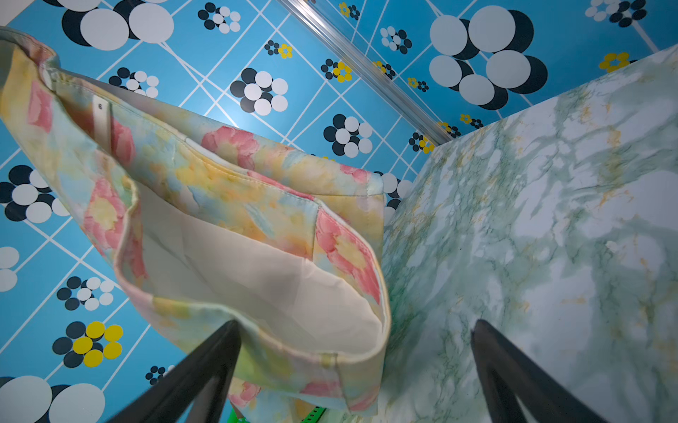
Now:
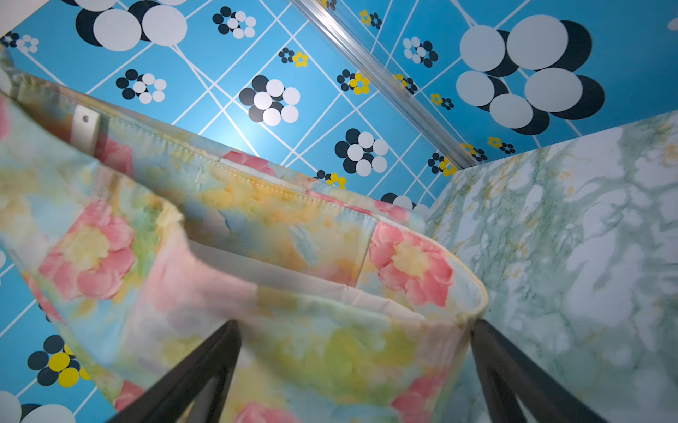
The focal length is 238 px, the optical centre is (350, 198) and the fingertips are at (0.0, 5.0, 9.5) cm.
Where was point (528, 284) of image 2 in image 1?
[488, 224]
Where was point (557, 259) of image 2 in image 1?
[508, 202]
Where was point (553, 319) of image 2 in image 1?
[504, 242]
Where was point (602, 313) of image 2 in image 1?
[534, 231]
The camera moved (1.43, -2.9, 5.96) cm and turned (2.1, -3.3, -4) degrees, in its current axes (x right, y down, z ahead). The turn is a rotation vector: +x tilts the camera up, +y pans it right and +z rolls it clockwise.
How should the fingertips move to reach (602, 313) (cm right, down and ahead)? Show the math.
Same point in image 1: (534, 231)
Lens distortion: small
Corrected for the turn = (534, 231) rotated by (-2.1, 3.3, 4) degrees = (555, 256)
Parallax in y = 256 − 313 = -57 px
Pixels from centre = 256 − 198 = 58 px
Depth = (focal length × move down − pixels from centre × move ahead) ÷ parallax = (238 × (-2.9) − 58 × 5.96) ÷ (-57) = (-690.2 − 345.68) ÷ (-57) = -1035.88 ÷ (-57) = 18.2 cm
Right of the camera ≈ 19.3 cm
Down from the camera ≈ 8.4 cm
From the fingertips = (right, down, depth) − fingertips = (19.3, 8.4, 18.2) − (0.0, 5.0, 9.5) = (19.3, 3.4, 8.7) cm
Between the fingers? no
